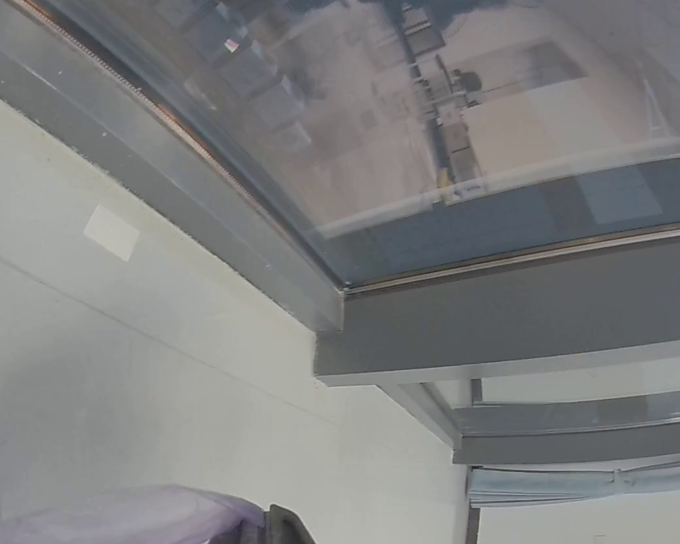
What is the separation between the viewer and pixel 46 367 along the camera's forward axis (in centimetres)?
20.6

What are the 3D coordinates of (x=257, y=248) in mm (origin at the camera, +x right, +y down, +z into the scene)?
(-106, -33, 439)

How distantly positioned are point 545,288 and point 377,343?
0.26 meters

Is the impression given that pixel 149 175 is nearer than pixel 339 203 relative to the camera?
Yes

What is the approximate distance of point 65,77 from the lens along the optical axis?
9.35 inches

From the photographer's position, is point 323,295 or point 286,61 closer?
point 286,61

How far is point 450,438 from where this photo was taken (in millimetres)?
1445

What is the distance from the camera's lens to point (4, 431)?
0.517 feet

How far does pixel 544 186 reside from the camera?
415 millimetres

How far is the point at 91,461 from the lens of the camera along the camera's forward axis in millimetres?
218

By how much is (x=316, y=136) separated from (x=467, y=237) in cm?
25.5

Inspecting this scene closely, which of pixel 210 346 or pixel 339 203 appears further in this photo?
pixel 339 203

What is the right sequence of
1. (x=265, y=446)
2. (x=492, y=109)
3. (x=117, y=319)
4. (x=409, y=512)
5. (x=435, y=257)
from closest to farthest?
1. (x=117, y=319)
2. (x=492, y=109)
3. (x=265, y=446)
4. (x=435, y=257)
5. (x=409, y=512)

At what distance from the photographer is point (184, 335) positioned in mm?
353

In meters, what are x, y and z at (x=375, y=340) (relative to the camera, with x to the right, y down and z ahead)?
(0.059, 0.108, 0.548)

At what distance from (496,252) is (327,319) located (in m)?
0.28

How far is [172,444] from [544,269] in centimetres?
53.7

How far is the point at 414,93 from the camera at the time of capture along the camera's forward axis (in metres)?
0.34

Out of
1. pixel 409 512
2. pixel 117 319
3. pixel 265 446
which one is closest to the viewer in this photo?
pixel 117 319

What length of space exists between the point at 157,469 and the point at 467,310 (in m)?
0.46

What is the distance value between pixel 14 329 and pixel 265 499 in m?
0.39

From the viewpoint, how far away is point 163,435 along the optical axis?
29.3 cm

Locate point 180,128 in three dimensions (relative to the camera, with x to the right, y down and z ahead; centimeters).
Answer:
(-17.5, -17.5, 36.2)
